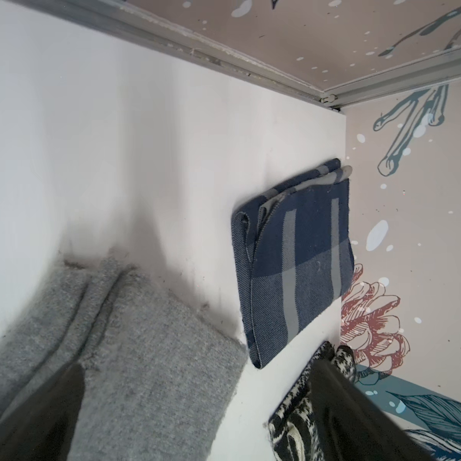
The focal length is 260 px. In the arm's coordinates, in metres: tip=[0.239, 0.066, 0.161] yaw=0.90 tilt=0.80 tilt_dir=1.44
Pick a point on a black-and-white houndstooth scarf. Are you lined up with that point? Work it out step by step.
Black-and-white houndstooth scarf: at (292, 431)
Spot straight below the gripper: (80, 283)
Gap right in the picture: about 0.278 m
Gap up in the picture: about -0.261 m
Picture right, in the arm's axes = (cos(yaw), sin(yaw)) = (cos(0.90), sin(0.90)) = (0.622, 0.783)
Picture up, in the arm's axes = (-sin(yaw), cos(yaw)) = (-0.783, 0.622)
Move = gap right * picture right + gap up * picture up = 0.278 * (0.622, 0.783) + (-0.261) * (-0.783, 0.622) = (0.377, 0.055) m
Target = tip + move = (0.239, 0.066) + (0.377, 0.055) = (0.616, 0.121) m
Distance to move = sqrt(0.377^2 + 0.055^2) = 0.381 m
Lined up (within 0.02 m)? 0.381 >= 0.02, so no
